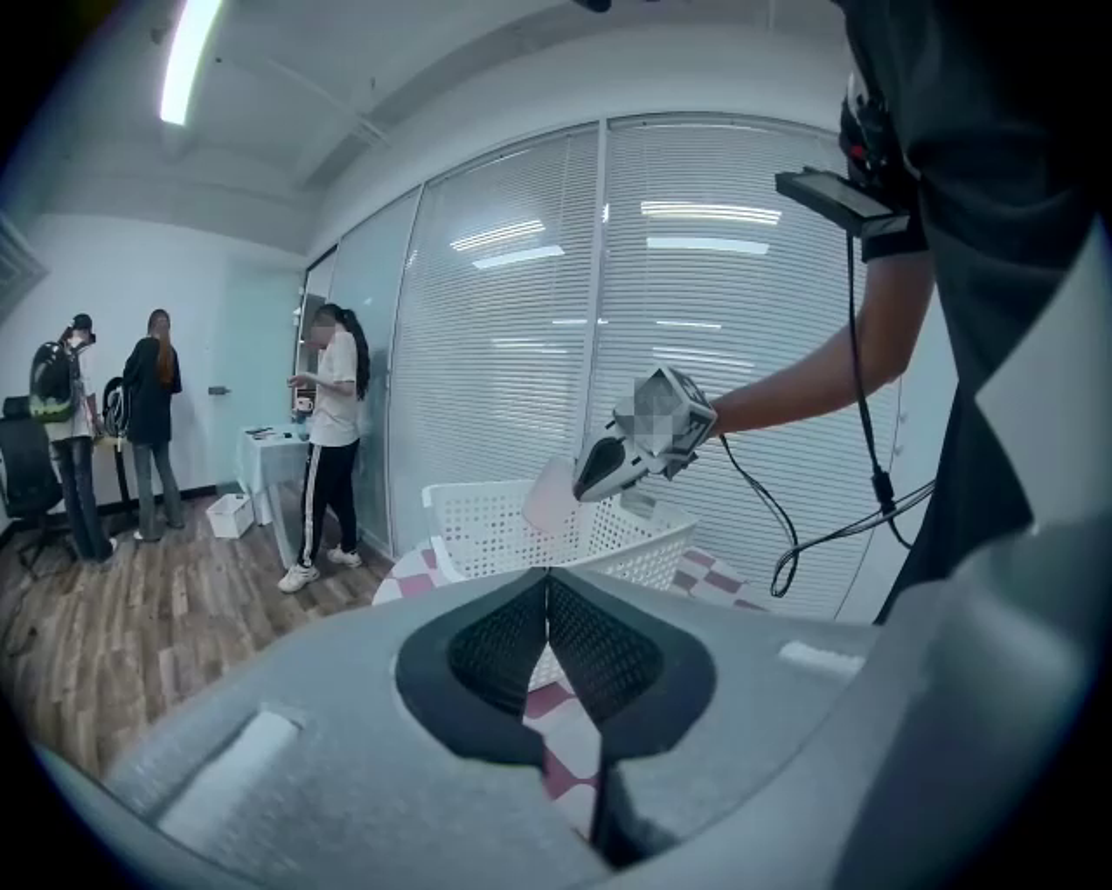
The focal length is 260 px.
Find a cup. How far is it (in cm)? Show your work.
Location: (548, 498)
Edges: (537, 529), (572, 460)
Span in the image = sqrt((572 - 537)^2 + (529 - 460)^2) = 77 px
Physical span: about 11.3 cm
Depth = focal length * physical span / span in the image = 260 * 11.3 / 77 = 38.2 cm
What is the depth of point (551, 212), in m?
0.895
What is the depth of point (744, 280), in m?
0.662
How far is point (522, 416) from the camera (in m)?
1.026
